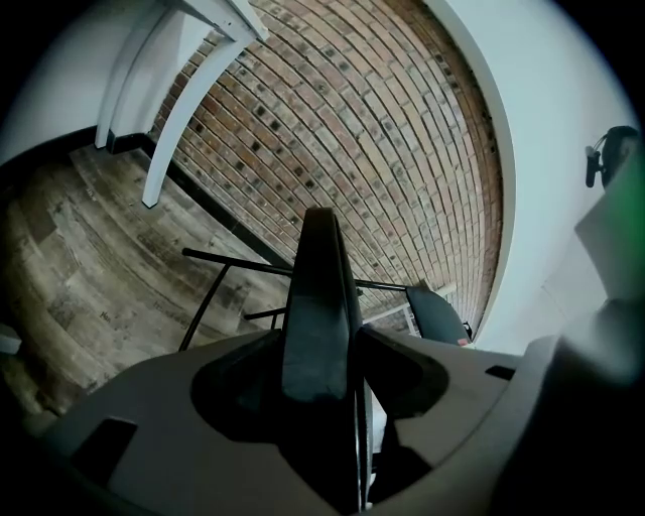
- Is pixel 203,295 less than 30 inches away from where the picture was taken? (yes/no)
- Yes.
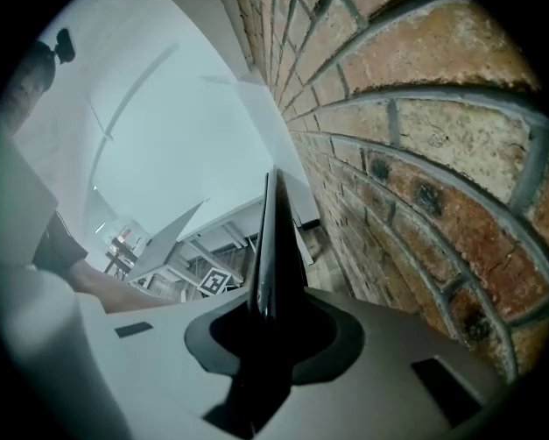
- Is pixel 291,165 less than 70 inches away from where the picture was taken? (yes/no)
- Yes.
